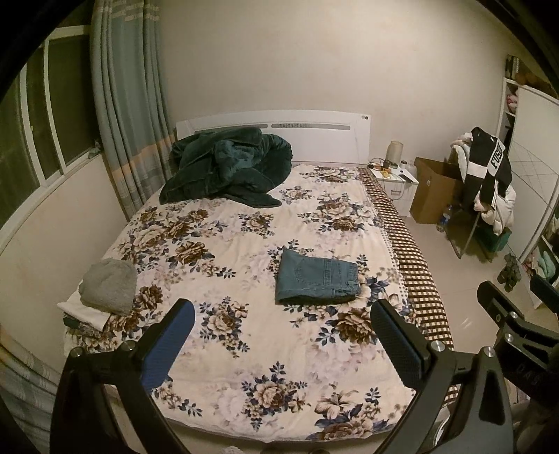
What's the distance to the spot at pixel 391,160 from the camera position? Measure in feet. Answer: The camera is 5.9ft from the spot at pixel 391,160.
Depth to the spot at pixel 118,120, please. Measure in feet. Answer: About 3.3ft.
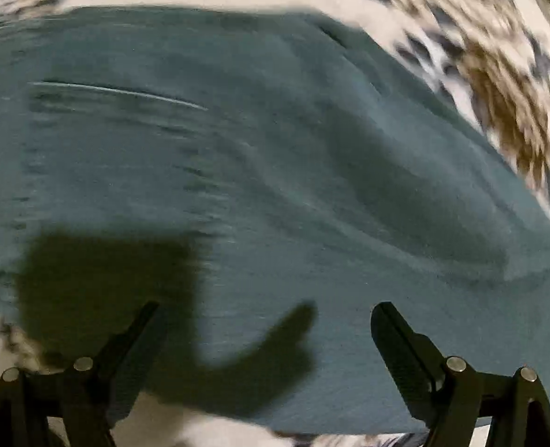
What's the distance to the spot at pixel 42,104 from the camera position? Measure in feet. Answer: The camera is 0.4ft from the spot at pixel 42,104.
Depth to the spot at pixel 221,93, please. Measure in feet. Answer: About 0.4ft.
